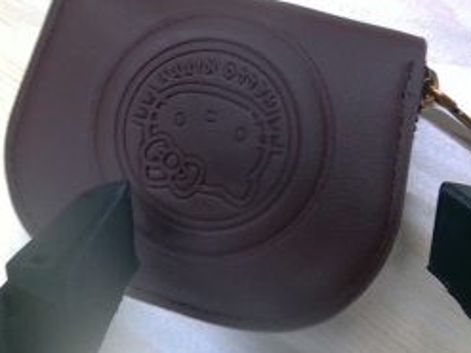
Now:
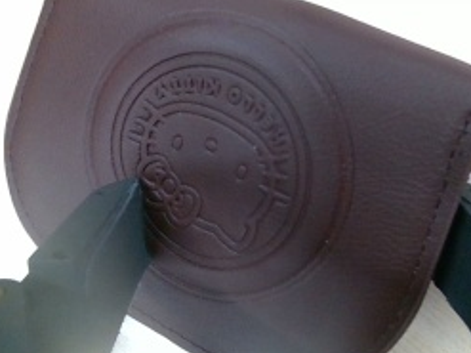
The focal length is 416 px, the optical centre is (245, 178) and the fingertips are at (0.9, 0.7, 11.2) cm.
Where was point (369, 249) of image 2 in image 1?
[352, 185]
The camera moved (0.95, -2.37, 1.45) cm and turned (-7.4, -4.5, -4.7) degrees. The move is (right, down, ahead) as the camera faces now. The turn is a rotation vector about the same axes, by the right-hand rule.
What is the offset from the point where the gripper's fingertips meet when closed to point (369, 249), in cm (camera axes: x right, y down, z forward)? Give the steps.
In image 1: (352, 185)
Lens distortion: small
With the camera's turn undone = (352, 185) rotated by (7.4, 4.5, 4.7) degrees = (390, 141)
Parallax in y = 141 − 249 = -108 px
Pixels from centre = 141 − 178 = -37 px
Depth = (focal length × move down − pixels from centre × move ahead) ÷ parallax = (416 × (-2.37) − (-37) × 1.45) ÷ (-108) = (-985.92 − (-53.65)) ÷ (-108) = -932.27 ÷ (-108) = 8.6 cm
Right of the camera = (x − centre x) × depth ÷ focal length = (369 − 245) × 8.6 ÷ 416 = 2.6 cm
Down from the camera = (y − centre y) × depth ÷ focal length = (249 − 178) × 8.6 ÷ 416 = 1.5 cm
Offset = (right, down, depth) − fingertips = (2.6, 1.5, 8.6) − (0.9, 0.7, 11.2) = (1.7, 0.8, -2.6) cm
Would the fingertips close on that exact spot? maybe
